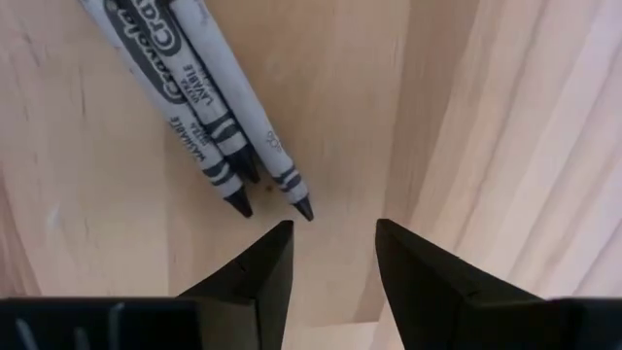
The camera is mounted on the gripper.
Do I correct left or right to get aligned with the grey crayon located at (118,25)?
Answer: I'd say left.
For alignment with the grey crayon located at (118,25), how much vertical motion in the tool frame does the gripper need?
Answer: Should be 6.3 centimetres up.
